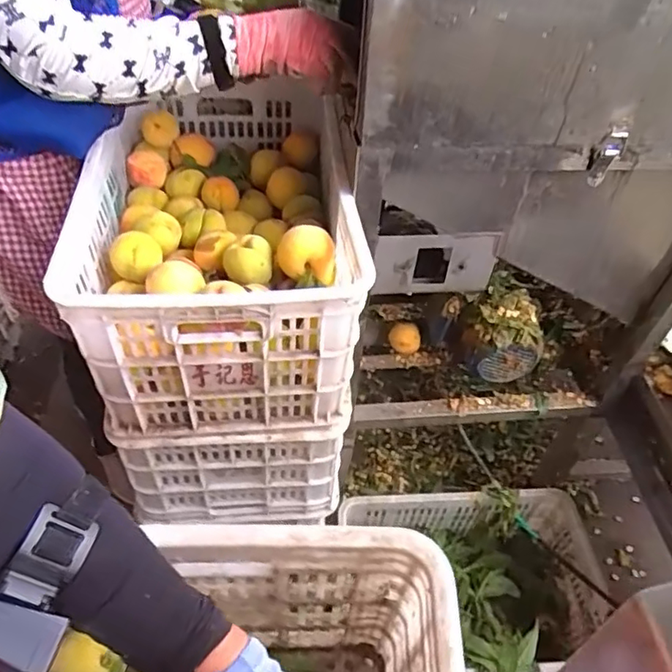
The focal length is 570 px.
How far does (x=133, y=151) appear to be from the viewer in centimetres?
90.9

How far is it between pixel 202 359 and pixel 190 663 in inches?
15.09

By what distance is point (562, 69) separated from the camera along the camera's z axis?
68.0 centimetres

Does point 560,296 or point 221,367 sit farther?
point 560,296

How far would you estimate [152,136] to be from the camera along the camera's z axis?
919 mm

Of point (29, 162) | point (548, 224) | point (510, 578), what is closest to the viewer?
point (29, 162)

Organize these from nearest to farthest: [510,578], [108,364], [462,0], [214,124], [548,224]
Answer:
[462,0] < [108,364] < [548,224] < [214,124] < [510,578]

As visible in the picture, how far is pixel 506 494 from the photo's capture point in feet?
4.223

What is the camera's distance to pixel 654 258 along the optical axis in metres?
0.942

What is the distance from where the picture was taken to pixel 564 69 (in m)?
0.680

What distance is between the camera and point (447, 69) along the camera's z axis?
2.126 ft

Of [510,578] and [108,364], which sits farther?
[510,578]

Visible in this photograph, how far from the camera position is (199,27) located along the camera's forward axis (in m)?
0.635

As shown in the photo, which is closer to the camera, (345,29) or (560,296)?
(345,29)

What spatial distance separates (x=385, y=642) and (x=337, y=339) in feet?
1.105

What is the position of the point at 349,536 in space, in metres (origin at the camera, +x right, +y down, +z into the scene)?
(0.010, 0.155, 0.437)

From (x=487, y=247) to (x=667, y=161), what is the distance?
0.866ft

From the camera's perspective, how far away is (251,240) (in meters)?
0.736

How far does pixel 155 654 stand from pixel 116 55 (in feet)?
1.897

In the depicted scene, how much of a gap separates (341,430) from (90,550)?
0.525 meters

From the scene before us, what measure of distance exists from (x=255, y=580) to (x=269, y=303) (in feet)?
0.920

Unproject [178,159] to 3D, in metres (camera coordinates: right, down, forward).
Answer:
(-0.260, -0.292, 0.937)

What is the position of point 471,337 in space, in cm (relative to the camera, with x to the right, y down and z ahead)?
(28.6, 0.4, 119.9)
